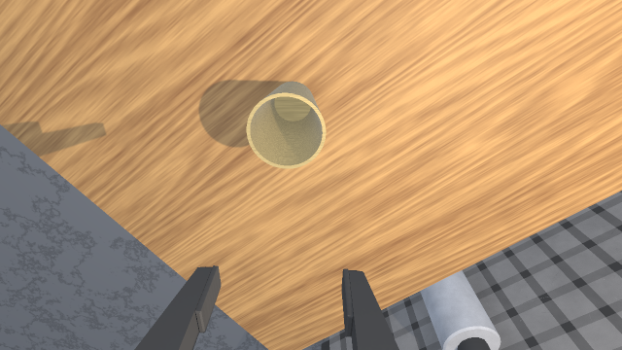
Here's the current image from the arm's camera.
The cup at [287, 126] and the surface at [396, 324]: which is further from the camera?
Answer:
the surface at [396, 324]
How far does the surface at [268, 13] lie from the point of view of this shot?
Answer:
34.0 cm
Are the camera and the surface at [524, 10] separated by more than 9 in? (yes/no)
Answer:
yes
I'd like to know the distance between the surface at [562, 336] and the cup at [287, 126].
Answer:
51.3 cm
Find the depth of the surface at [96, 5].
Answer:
33.8 cm
